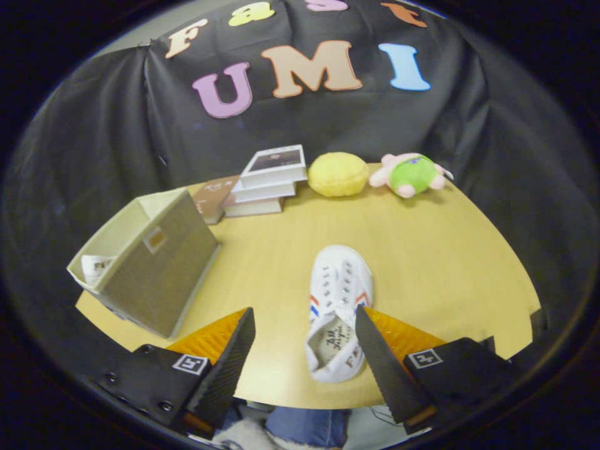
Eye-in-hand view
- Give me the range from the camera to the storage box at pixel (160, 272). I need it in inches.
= 11.0
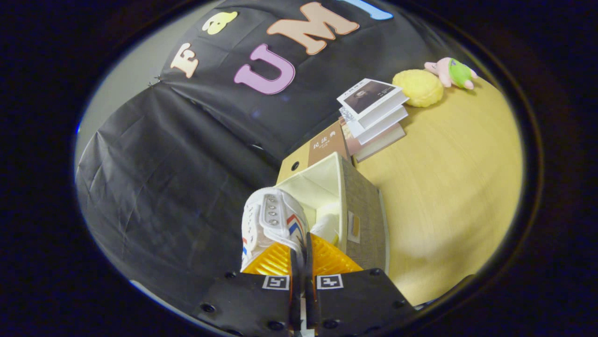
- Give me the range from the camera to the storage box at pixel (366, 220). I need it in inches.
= 8.4
